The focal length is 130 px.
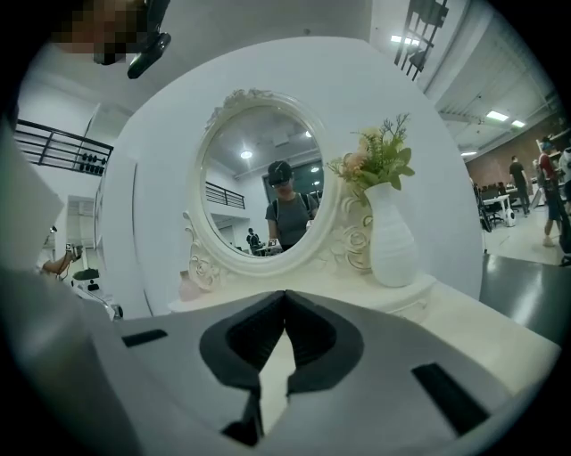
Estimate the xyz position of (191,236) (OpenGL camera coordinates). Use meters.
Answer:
(-0.354, -0.040, -0.456)

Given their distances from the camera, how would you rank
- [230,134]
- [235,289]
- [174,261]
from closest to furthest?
1. [235,289]
2. [230,134]
3. [174,261]

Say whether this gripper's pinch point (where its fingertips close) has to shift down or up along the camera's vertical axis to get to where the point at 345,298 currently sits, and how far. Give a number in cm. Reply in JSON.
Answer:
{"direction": "down", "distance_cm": 9.1}

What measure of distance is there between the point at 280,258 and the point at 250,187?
255mm

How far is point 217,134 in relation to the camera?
1.515 feet

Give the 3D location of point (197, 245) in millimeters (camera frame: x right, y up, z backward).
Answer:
(-309, -69, -433)

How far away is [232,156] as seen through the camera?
18.16 inches

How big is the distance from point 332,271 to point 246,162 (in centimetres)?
44.8

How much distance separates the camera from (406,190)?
11.63 inches

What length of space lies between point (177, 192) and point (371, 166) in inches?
29.49

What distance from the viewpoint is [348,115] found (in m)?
0.323

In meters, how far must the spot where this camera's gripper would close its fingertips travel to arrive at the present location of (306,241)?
0.243

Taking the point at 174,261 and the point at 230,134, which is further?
the point at 174,261

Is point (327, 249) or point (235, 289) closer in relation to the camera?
point (327, 249)

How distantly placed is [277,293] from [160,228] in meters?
0.829

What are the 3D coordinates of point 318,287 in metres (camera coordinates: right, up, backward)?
(0.088, -0.159, -0.327)

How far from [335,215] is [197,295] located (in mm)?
516

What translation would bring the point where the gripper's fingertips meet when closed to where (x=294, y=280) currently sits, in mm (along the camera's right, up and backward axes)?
(37, -97, -251)

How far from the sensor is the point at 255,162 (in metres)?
0.438

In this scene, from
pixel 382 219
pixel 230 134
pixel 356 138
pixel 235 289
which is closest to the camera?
pixel 382 219

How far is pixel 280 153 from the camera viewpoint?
412 millimetres

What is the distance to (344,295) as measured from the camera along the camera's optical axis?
0.249 metres

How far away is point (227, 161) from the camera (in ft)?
1.528

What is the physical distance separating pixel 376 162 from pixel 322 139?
196 millimetres

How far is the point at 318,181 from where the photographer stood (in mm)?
364

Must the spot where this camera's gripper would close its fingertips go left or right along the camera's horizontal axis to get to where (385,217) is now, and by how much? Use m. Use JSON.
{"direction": "right", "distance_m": 0.202}
